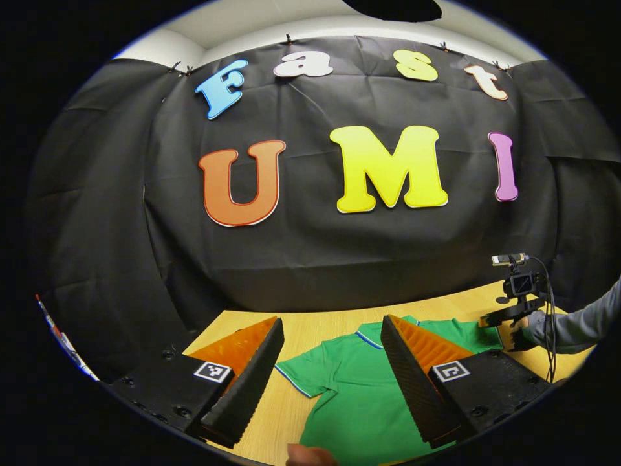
> What is the depth value of the surface at (251,296) (centimetres)? Number only.
66.9
> Depth to the surface at (499,277), please. (in centimetres) Number only.
57.4
> How far back from the lens is the surface at (309,166) (centimetres)? Number only.
62.8
> Need to know the nearer one: the surface at (306,363) or the surface at (432,173).
surface at (306,363)
> Tell me the distance between the camera and the surface at (190,213). (in centimetres) Number only.
66.2
